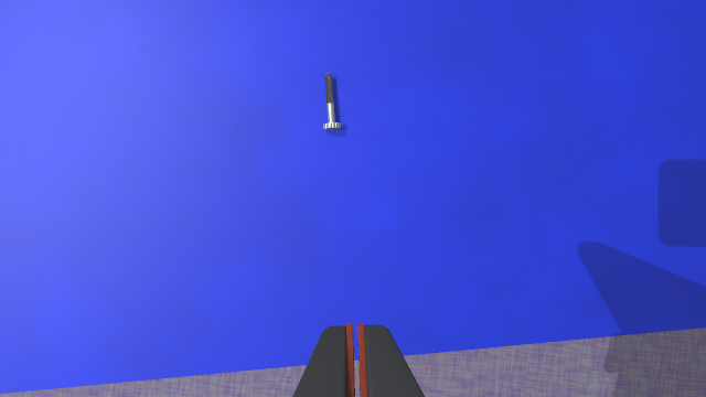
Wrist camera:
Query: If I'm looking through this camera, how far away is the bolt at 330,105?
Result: about 28.4 centimetres
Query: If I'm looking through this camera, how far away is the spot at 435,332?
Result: about 29.6 centimetres
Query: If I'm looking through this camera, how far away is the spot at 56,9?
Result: about 27.7 centimetres
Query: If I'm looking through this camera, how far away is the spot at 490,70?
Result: about 30.1 centimetres
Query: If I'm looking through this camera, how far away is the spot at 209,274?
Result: about 28.3 centimetres
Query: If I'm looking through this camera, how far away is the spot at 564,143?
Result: about 30.5 centimetres
